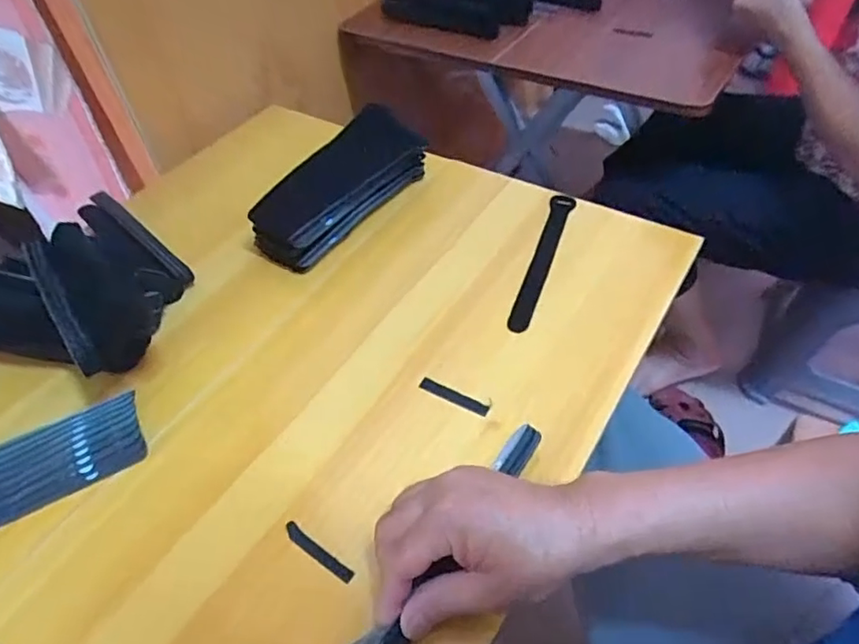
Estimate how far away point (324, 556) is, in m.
0.386
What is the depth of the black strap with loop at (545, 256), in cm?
57.0
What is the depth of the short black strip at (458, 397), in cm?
46.9
